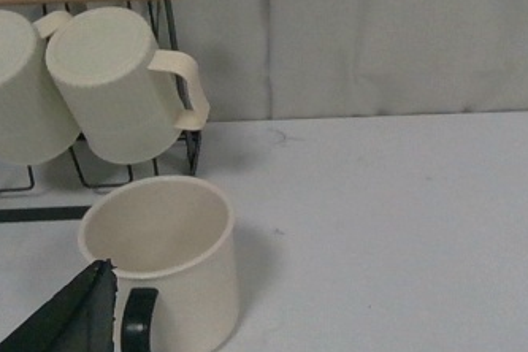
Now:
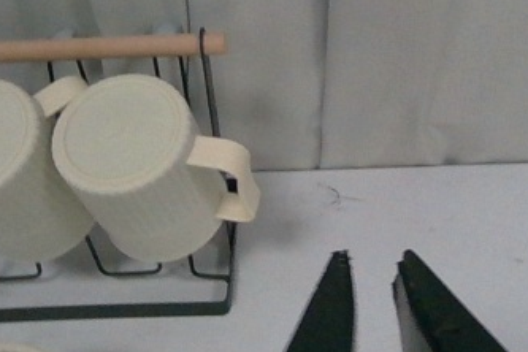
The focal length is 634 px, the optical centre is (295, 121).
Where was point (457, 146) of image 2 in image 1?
[385, 97]
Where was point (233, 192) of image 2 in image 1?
[189, 109]
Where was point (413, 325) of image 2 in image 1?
on the gripper
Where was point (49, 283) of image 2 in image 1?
[41, 196]
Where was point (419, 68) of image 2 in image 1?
[346, 24]
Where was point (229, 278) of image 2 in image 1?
hidden
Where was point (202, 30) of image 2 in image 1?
out of view
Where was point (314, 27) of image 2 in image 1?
out of view
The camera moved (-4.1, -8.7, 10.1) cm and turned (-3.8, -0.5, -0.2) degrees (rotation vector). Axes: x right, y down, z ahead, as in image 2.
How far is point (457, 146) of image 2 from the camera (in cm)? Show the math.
Same point in image 1: (385, 97)
Lens distortion: small
Without the rotation = (385, 97) rotated by (3.8, 0.5, 0.2) degrees = (391, 55)
Shift in y = 55 - 146 = -91 px
Pixels from centre = 55 - 121 = -66 px
Depth = (focal length · move down - pixels from centre · move ahead) / shift = (634 · (-8.7) - (-66) · 10.1) / (-91) = (-5515.8 - (-666.6)) / (-91) = -4849.2 / (-91) = 53.3 cm
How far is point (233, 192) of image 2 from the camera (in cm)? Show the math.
Same point in image 1: (189, 109)
Lens distortion: small
Without the rotation = (189, 109) rotated by (3.8, 0.5, 0.2) degrees = (194, 67)
Shift in y = 67 - 192 = -125 px
Pixels from centre = 67 - 121 = -54 px
Depth = (focal length · move down - pixels from centre · move ahead) / shift = (634 · (-8.7) - (-54) · 10.1) / (-125) = (-5515.8 - (-545.4)) / (-125) = -4970.4 / (-125) = 39.8 cm
